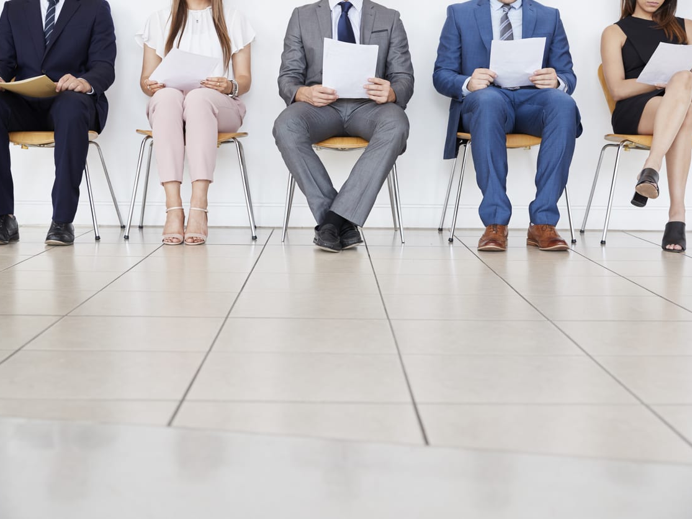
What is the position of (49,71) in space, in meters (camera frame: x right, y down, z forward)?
(-1.19, -0.75, 2.90)

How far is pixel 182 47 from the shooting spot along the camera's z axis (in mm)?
2998

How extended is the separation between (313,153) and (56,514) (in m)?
2.00

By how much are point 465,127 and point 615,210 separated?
0.99m

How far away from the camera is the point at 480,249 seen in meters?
2.58

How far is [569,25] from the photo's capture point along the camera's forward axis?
3.26 metres

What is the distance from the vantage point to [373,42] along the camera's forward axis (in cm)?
285

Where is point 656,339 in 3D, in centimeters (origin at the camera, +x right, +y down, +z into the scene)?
(60, 15, 140)

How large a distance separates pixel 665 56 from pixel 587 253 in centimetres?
79

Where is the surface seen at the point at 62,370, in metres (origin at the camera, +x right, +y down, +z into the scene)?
(-0.45, 0.18, 1.16)

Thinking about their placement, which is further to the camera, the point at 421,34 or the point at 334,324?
the point at 421,34

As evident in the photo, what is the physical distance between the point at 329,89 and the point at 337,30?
0.38 metres

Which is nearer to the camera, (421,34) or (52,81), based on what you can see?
(52,81)

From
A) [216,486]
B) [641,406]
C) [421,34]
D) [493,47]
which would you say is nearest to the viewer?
[216,486]

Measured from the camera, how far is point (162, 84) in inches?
112

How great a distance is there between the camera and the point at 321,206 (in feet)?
8.39

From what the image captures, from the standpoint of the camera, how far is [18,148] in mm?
3334

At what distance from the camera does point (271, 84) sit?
10.7 ft

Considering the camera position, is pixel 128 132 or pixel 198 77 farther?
pixel 128 132

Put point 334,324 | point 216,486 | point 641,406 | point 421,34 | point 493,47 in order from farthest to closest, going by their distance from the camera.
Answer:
point 421,34 > point 493,47 > point 334,324 > point 641,406 > point 216,486

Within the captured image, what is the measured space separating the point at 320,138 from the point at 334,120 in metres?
0.09

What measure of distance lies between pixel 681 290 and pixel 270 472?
1.47 meters

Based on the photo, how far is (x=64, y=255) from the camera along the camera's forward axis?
2404mm
